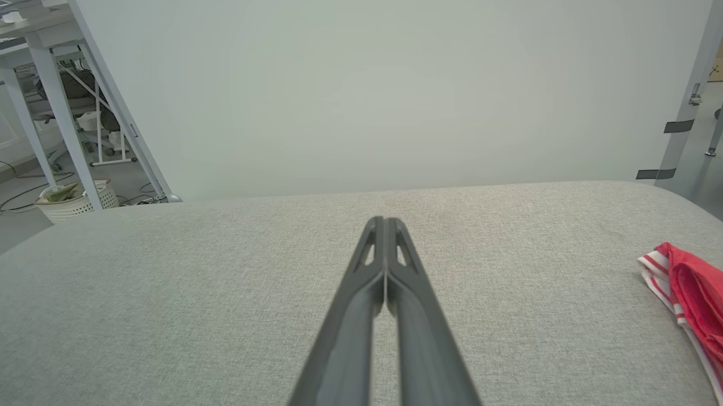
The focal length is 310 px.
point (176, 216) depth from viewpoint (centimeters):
49.8
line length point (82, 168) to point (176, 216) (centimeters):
100.6
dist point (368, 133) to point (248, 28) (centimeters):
30.7
